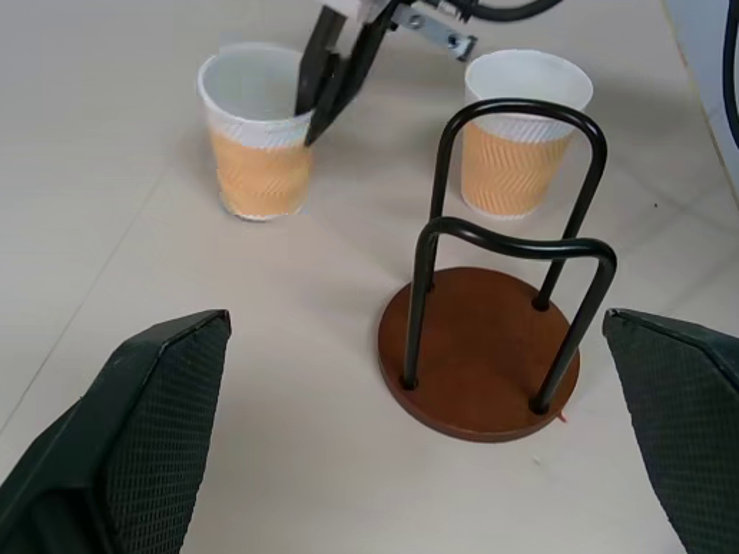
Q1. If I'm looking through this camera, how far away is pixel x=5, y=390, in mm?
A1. The depth is 284 mm.

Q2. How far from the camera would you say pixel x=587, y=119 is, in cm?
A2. Somewhere near 27.0 cm.

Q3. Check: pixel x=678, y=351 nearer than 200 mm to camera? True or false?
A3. true

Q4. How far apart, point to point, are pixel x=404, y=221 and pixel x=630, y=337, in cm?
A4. Best guess: 27.4 cm.

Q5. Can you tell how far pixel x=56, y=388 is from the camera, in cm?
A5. Depth: 28.6 cm.

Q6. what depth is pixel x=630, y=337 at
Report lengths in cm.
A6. Roughly 9.6 cm.

